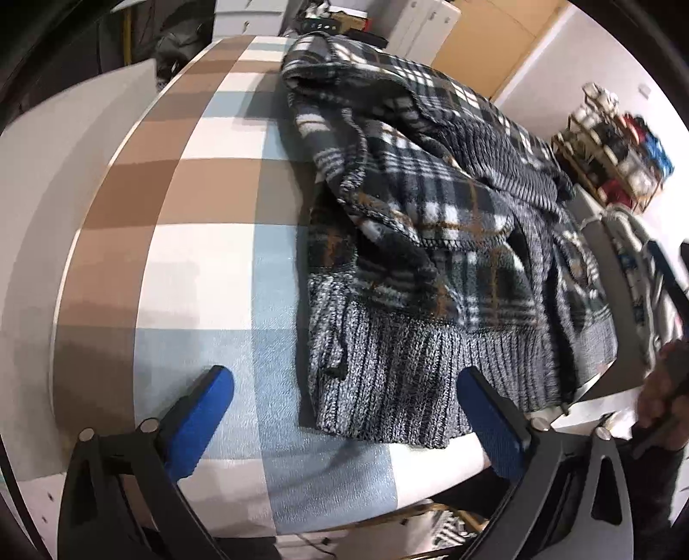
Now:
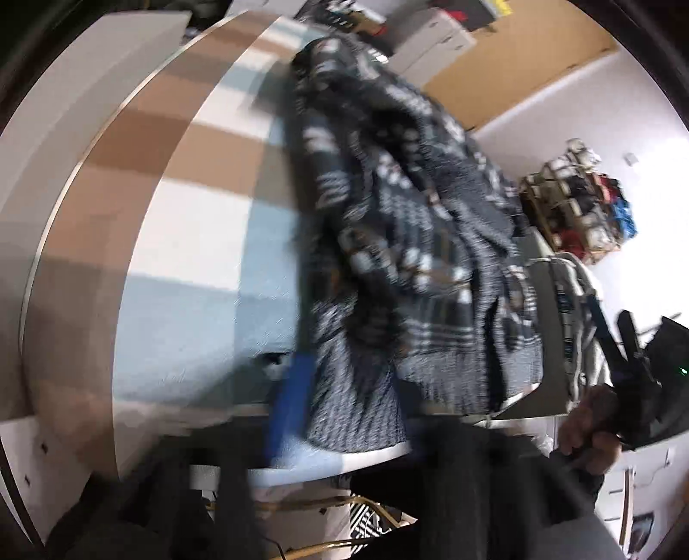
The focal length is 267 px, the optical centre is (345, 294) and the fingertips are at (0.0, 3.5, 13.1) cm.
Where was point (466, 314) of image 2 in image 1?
[520, 283]
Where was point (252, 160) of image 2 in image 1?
[250, 180]
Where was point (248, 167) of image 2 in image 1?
[247, 188]
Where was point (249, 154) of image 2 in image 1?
[245, 175]
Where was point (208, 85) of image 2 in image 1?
[192, 119]
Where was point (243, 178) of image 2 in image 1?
[243, 202]
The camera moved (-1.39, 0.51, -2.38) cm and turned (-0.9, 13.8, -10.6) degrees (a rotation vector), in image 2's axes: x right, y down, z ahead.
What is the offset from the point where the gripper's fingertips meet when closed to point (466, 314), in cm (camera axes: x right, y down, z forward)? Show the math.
Same point in image 1: (520, 283)
Lens distortion: too large to triangulate
Depth: about 15.3 cm
Right of the camera: about 7.5 cm
Down from the camera: about 1.3 cm
Offset = (right, down, depth) - fingertips = (7.5, 1.3, 15.3) - (0.0, 3.5, 13.1) = (7.5, -2.2, 2.2) cm
Between the fingers? no
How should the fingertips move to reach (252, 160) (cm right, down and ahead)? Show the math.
Same point in image 1: (250, 180)
Lens distortion: too large to triangulate
Depth: about 14.4 cm
Right of the camera: about -5.8 cm
Down from the camera: about -8.4 cm
Offset = (right, down, depth) - fingertips = (-5.8, -8.4, 14.4) - (0.0, 3.5, 13.1) = (-5.8, -11.9, 1.3) cm
Between the fingers? no
